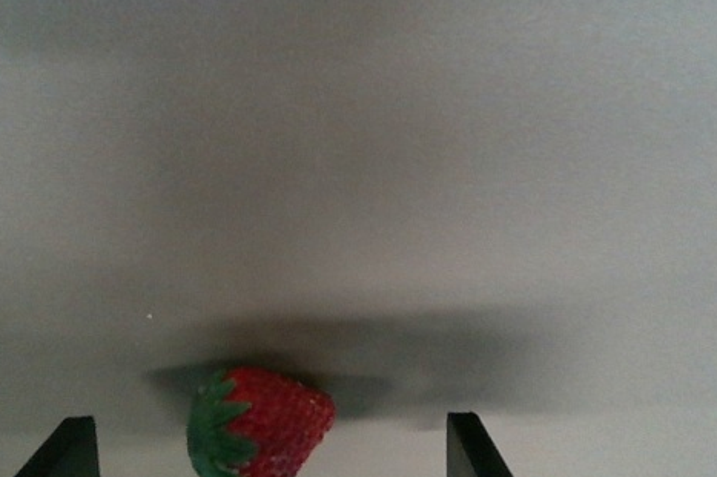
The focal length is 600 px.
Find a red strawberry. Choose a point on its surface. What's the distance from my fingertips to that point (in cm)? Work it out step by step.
Where the fingertips would meet: at (273, 424), depth ≈ 16.4 cm
Red strawberry: at (258, 421), depth ≈ 14.0 cm
Ahead = object depth − fingertip depth = 14.0 − 16.4 = -2.4 cm
Right of the fingertips ≈ -0.2 cm
Down from the fingertips ≈ -0.9 cm
Distance = √(ahead² + right² + down²) = √((-2.4)² + (-0.2)² + (-0.9)²) = 2.6 cm
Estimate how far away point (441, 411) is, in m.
0.160
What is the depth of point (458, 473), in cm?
13.6
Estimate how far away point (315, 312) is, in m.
0.144
